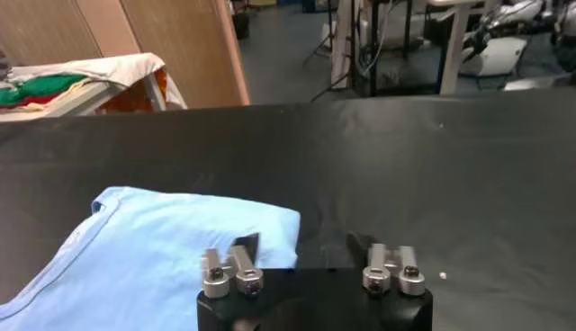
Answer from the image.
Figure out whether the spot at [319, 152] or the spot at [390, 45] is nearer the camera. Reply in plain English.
Comparing the spot at [390, 45] with the spot at [319, 152], the nearer to the camera is the spot at [319, 152].
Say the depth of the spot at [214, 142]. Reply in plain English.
Along the camera's viewing axis, the spot at [214, 142] is 52.5 centimetres out.
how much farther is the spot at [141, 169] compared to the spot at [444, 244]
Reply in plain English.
The range offset of the spot at [141, 169] beyond the spot at [444, 244] is 19.0 centimetres.
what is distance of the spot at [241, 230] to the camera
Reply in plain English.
The camera sees the spot at [241, 230] at a depth of 31.0 centimetres.
